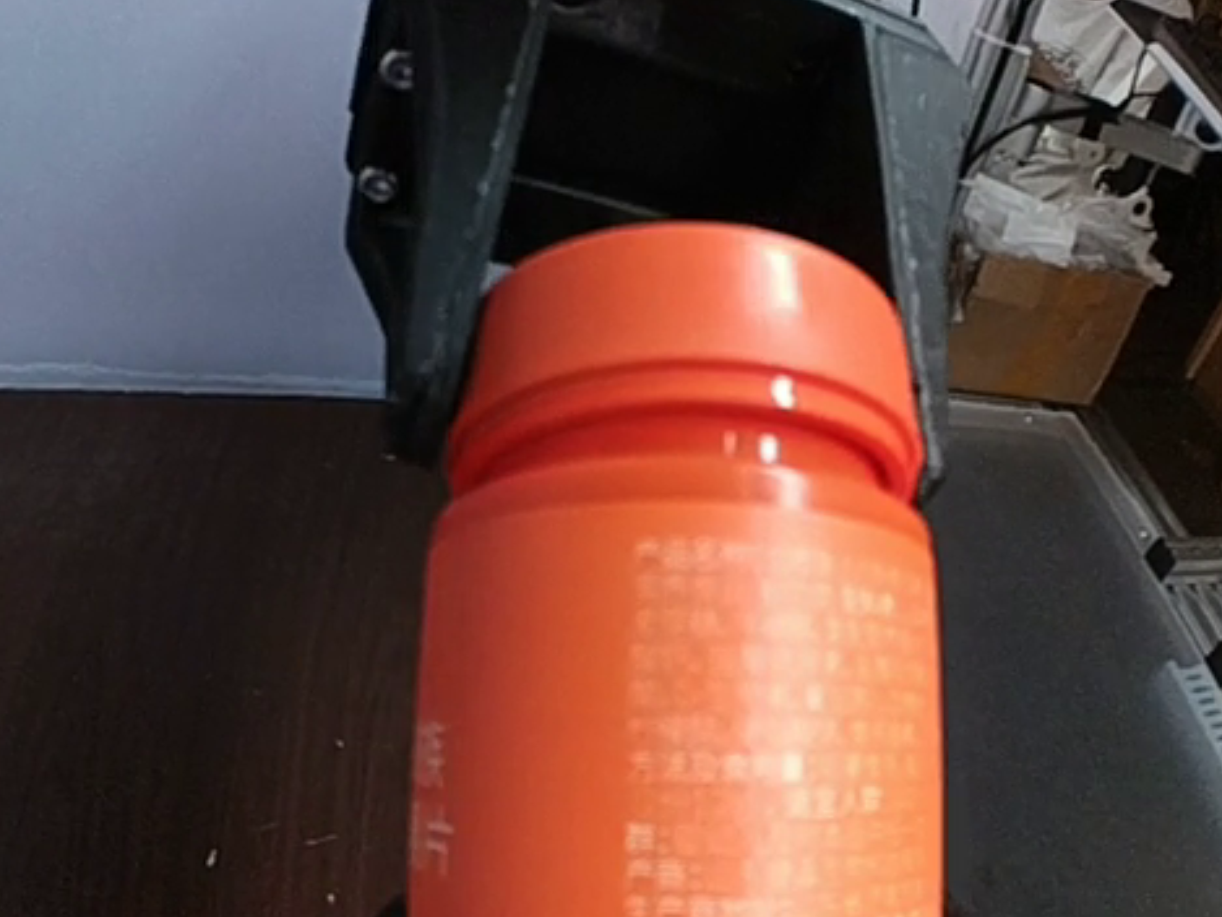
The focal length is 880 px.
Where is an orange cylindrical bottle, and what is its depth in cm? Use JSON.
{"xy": [678, 803], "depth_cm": 6.1}
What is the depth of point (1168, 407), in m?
2.410
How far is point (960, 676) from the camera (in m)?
0.545
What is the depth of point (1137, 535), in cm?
69.5
